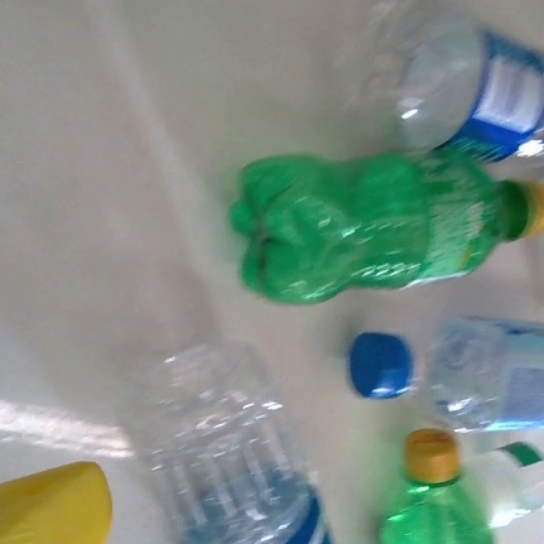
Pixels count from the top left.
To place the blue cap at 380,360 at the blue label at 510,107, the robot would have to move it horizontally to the right in the image.
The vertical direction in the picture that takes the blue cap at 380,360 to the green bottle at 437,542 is down.
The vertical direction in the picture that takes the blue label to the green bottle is down.
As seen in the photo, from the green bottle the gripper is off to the left.
